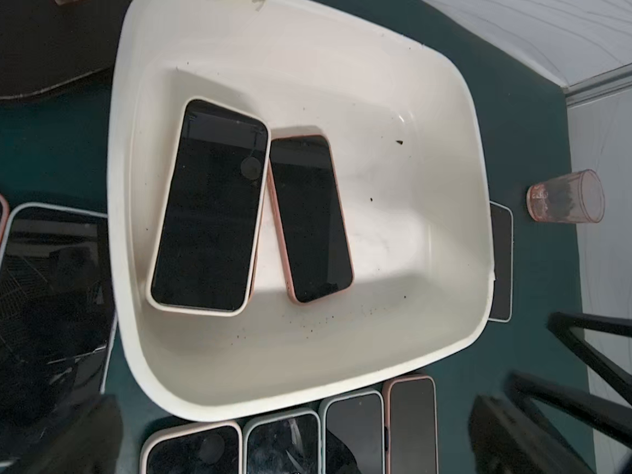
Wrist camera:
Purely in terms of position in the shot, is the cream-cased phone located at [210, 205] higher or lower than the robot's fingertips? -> higher
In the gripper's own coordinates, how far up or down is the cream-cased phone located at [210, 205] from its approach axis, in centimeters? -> down by 3cm
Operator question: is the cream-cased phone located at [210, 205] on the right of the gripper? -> no
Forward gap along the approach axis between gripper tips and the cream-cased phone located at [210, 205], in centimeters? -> ~18cm
